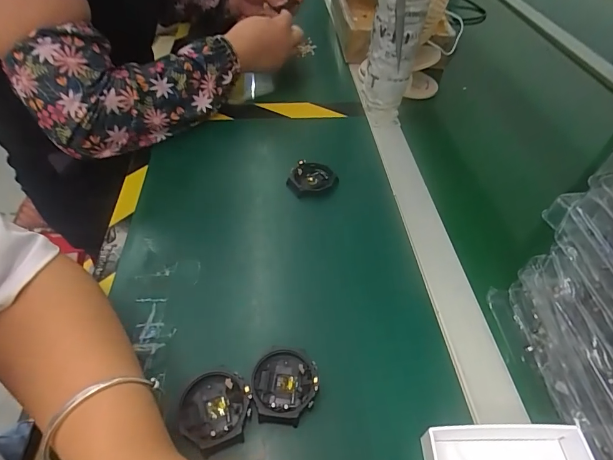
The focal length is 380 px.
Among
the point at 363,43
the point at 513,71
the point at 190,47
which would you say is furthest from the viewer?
the point at 513,71

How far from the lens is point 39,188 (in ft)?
2.159

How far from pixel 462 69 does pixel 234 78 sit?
55.8 cm

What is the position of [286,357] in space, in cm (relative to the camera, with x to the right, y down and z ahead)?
(-1.5, 9.8, 29.2)

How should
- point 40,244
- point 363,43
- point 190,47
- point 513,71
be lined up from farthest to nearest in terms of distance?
1. point 513,71
2. point 363,43
3. point 190,47
4. point 40,244

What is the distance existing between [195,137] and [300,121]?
145 millimetres

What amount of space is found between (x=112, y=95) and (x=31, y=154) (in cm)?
29.2

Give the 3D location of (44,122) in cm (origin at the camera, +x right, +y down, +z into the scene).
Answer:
(-28.7, -11.8, 41.3)

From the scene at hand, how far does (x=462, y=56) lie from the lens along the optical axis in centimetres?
81.8

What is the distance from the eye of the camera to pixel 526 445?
0.256 metres

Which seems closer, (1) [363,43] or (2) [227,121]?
(2) [227,121]

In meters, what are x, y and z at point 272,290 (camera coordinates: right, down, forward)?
(-0.055, 0.098, 0.616)

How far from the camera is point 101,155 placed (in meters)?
0.447

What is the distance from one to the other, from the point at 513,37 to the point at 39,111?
2.774ft

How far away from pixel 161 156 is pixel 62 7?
0.177m

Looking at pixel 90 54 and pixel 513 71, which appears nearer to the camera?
pixel 90 54

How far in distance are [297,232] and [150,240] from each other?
218 mm

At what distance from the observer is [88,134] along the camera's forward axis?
1.380ft

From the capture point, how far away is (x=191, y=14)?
2.325 ft

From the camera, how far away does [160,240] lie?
0.562 meters

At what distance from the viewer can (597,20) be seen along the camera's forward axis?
991 millimetres

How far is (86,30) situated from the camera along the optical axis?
0.405 metres
